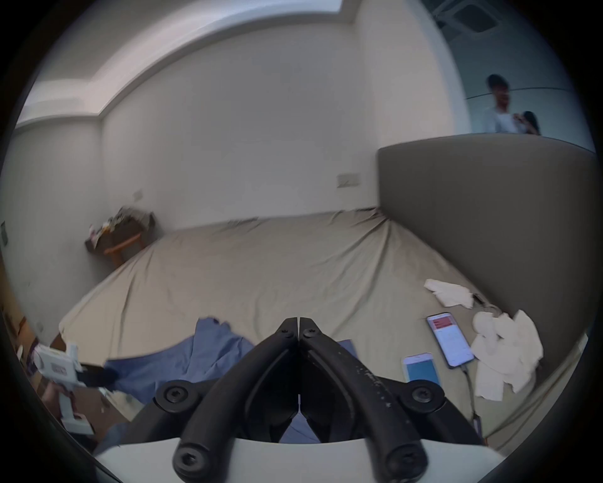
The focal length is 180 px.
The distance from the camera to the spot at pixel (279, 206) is 1.43 meters.
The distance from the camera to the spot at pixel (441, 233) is 0.60 meters.
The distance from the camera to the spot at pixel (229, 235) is 1.12 meters.
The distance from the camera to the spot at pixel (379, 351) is 0.32 meters.
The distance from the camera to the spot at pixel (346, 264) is 0.67 meters.
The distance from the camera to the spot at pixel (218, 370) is 0.30 meters.
